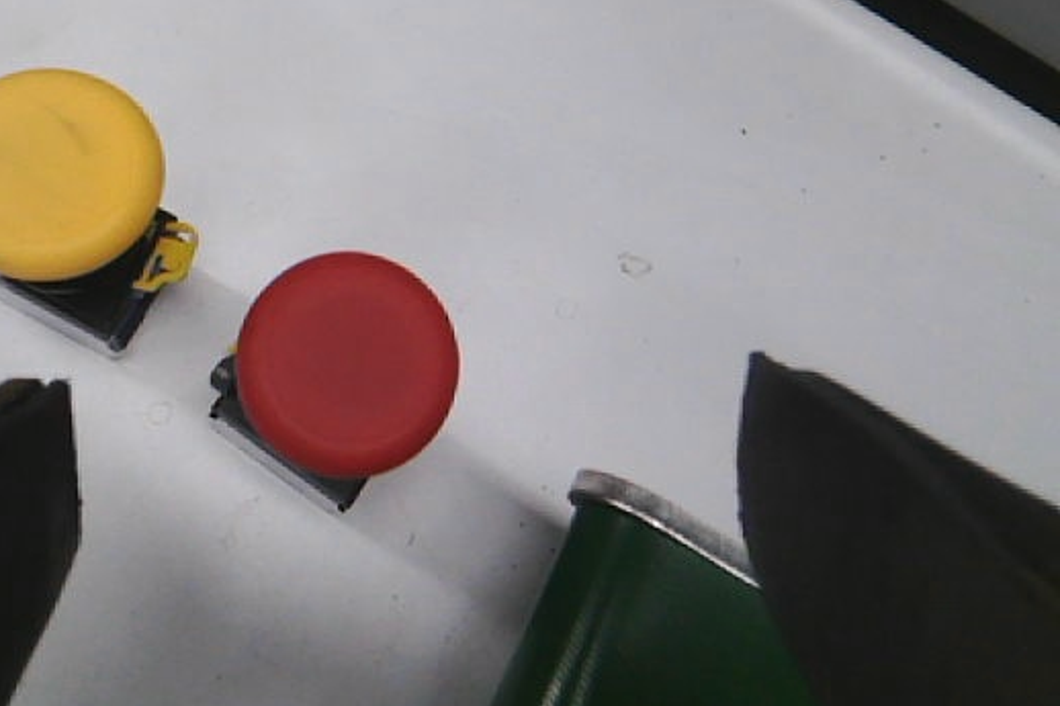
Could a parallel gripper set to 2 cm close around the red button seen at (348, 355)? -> no
